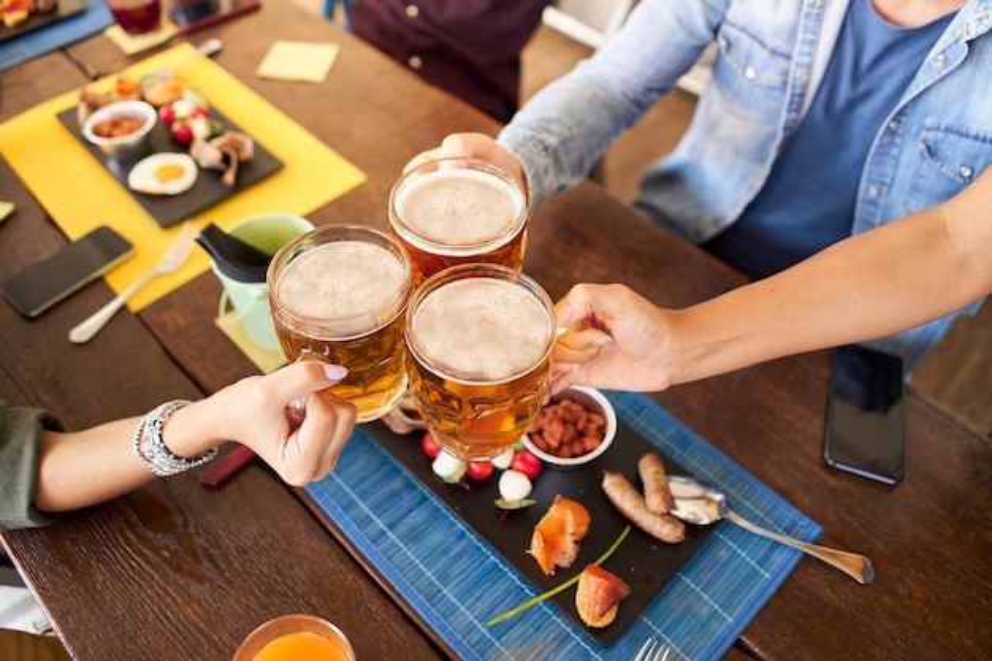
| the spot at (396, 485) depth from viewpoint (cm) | 78.4 |
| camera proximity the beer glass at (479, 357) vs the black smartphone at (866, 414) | beer glass |
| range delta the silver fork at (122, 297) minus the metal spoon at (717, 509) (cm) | 13.0 |
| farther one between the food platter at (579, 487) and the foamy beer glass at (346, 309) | food platter |
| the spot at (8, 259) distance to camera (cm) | 92.5 |
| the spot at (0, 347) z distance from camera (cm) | 85.3 |
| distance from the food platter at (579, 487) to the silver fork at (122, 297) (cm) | 44.2 |
